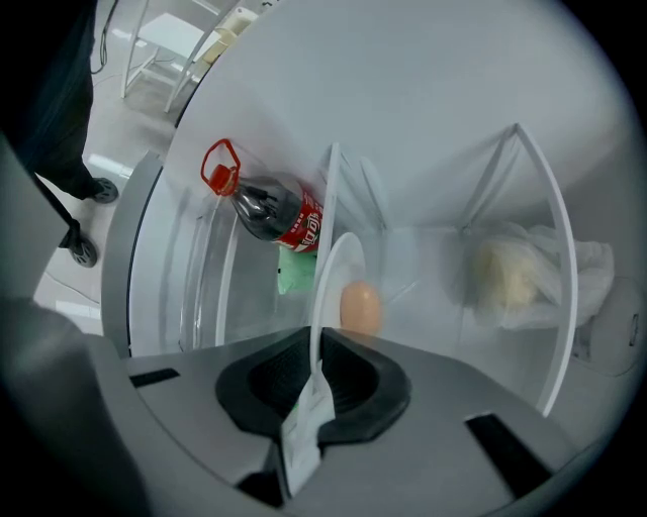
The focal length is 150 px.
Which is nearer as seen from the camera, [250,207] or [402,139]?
[402,139]

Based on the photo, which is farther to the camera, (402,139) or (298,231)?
(298,231)

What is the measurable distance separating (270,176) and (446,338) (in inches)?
18.62

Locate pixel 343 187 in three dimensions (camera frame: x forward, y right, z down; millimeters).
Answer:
(232, 32, -109)

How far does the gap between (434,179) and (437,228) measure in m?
0.190

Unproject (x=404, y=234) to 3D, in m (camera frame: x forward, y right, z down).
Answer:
(0.357, 0.206, -0.052)

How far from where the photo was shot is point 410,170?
6.77 inches

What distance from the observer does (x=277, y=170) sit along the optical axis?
0.201m

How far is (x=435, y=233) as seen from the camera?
0.322 metres

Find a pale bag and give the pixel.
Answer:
(511, 273)

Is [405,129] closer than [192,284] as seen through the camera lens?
Yes

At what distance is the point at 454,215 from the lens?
249mm

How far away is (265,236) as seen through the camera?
0.689ft

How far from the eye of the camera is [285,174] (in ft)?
0.686

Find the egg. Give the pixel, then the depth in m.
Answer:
(360, 306), 0.139 m

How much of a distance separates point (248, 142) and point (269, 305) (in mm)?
407

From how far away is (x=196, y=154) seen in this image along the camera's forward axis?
16.3cm

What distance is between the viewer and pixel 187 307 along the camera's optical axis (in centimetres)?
24.6

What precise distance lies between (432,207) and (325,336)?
0.955 ft
